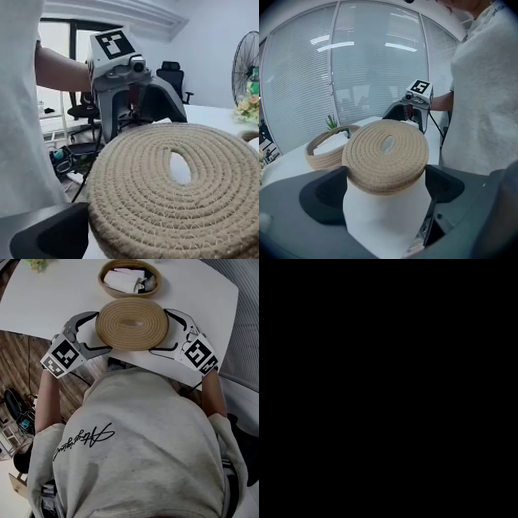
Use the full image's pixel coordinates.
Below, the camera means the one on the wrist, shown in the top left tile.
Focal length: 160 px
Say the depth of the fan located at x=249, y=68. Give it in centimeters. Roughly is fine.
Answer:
Estimated at 108 cm.
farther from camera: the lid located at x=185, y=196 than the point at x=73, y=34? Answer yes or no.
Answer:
No
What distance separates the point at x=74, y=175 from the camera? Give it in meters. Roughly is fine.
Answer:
Roughly 1.60 m.
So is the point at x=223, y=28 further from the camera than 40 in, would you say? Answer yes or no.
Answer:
Yes
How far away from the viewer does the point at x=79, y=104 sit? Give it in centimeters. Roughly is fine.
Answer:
Somewhere near 268 cm.
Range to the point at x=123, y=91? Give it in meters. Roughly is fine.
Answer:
The point at x=123, y=91 sits about 0.26 m away.
